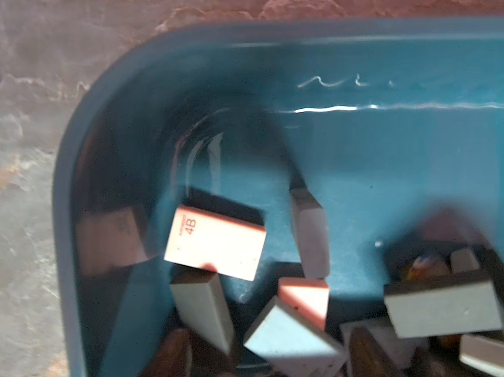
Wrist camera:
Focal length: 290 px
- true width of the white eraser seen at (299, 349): 26 mm
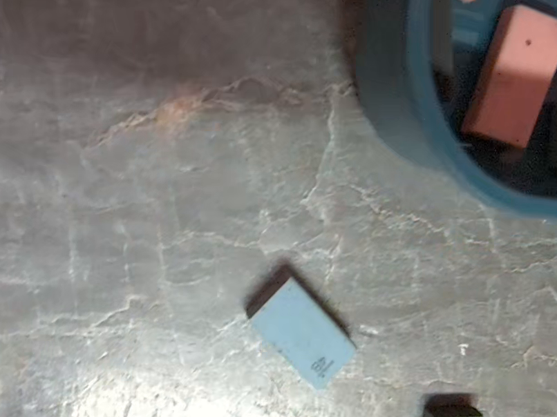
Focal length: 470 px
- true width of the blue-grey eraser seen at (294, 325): 24 mm
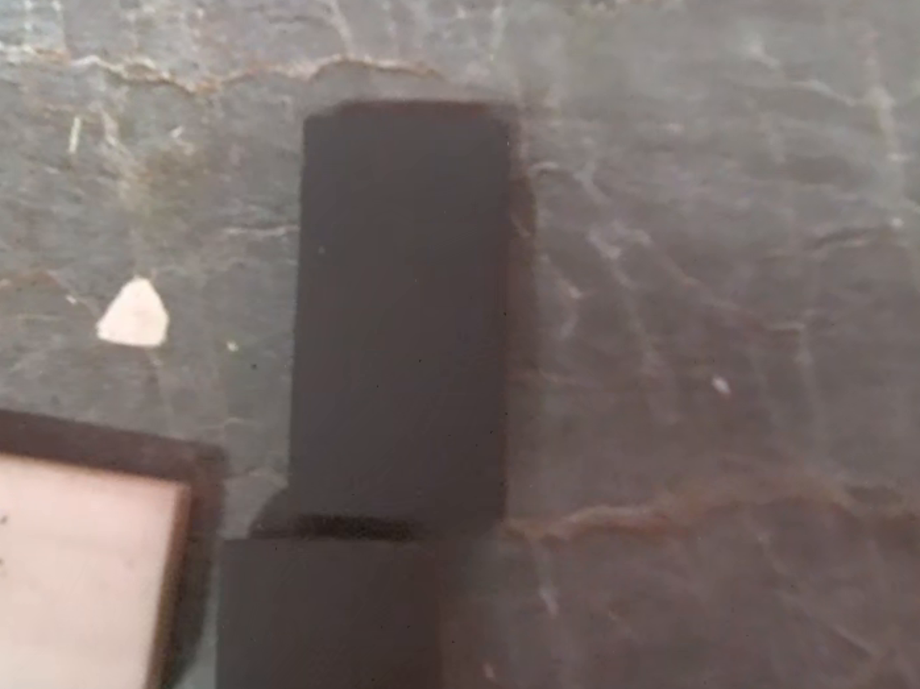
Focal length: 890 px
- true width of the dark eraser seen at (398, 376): 24 mm
